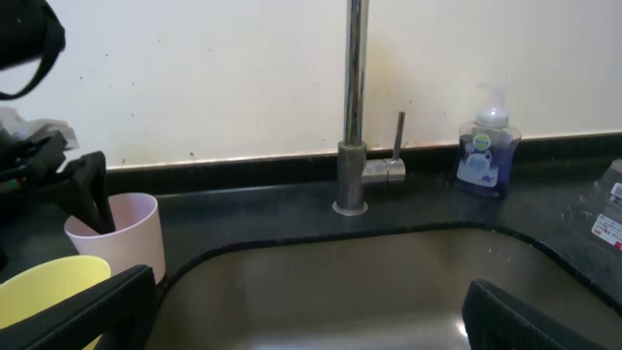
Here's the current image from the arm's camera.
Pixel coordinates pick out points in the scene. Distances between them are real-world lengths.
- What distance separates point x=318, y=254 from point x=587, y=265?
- 24.4cm
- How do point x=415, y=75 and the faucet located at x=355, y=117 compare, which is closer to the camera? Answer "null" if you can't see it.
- the faucet located at x=355, y=117
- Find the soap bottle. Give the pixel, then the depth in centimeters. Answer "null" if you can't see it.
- x=486, y=151, 37.9cm
